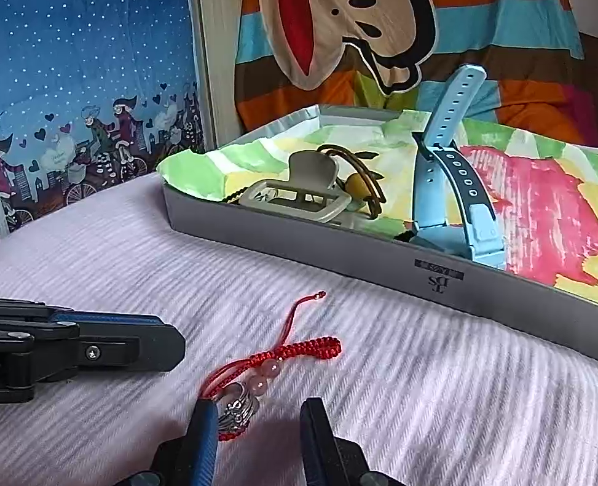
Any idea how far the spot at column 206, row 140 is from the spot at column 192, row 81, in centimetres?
25.5 centimetres

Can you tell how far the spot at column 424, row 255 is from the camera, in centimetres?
16.3 centimetres

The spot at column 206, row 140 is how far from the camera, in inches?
52.2 inches

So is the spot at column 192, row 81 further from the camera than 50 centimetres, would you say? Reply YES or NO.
YES

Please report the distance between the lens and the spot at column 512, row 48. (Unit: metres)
1.050 metres

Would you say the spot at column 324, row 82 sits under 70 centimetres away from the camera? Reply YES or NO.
NO

